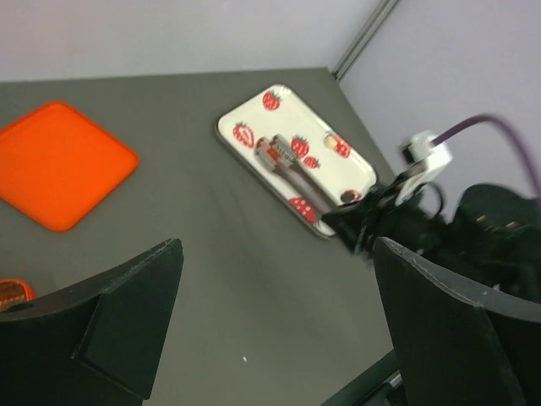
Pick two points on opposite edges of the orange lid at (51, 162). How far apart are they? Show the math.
True size ~ 18.6 cm
Opposite edges: (5, 129), (101, 199)
Size in the image = sqrt((101 - 5)**2 + (199 - 129)**2) = 119 px
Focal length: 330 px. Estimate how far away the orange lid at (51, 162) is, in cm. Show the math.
Distance from the camera = focal length * true size / size in the image = 330 * 18.6 / 119 = 51.6 cm
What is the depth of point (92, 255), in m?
0.492
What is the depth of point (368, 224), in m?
0.389
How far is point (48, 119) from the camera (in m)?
0.555
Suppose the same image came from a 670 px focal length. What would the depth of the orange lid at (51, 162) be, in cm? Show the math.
Distance from the camera = focal length * true size / size in the image = 670 * 18.6 / 119 = 104.7 cm
